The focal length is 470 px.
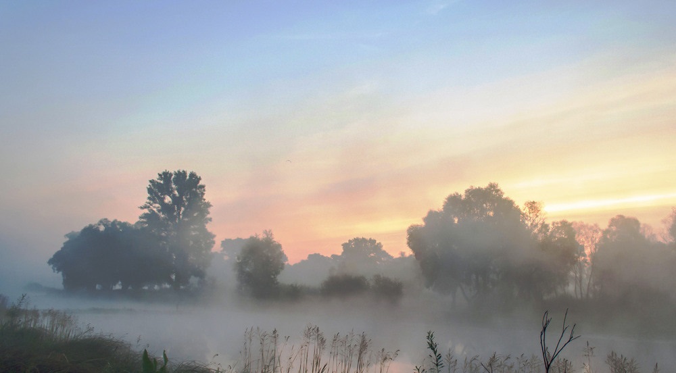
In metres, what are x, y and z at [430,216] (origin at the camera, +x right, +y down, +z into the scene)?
(10.73, 3.50, 54.91)

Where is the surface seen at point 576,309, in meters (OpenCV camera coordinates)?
(22.34, 11.53, 44.16)

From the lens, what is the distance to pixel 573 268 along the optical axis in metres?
47.6

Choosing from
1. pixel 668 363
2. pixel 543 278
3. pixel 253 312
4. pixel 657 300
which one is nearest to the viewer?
pixel 668 363

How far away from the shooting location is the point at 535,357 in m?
14.1

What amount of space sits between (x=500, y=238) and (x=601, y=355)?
22.3 m

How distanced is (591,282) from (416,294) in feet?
61.7

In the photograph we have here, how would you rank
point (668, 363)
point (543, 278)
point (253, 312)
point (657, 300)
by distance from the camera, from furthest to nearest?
point (253, 312) → point (543, 278) → point (657, 300) → point (668, 363)

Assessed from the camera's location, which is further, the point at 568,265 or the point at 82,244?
the point at 82,244

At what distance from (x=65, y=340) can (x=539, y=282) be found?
44126mm

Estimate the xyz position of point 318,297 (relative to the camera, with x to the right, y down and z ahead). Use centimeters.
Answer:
(-232, 1338, 5681)

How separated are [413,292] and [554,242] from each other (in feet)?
55.7

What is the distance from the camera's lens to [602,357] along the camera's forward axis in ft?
87.8

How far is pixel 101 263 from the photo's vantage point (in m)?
59.1

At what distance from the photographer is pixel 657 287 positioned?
128 ft

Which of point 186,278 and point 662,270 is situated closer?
point 662,270

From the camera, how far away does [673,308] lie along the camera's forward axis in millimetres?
38438

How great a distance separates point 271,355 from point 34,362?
1011cm

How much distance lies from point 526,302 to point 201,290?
37849mm

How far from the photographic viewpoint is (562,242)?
47219 mm

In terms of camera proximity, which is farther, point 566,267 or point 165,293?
point 165,293

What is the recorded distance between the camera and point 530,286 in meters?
46.6

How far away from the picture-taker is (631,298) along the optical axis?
4009cm
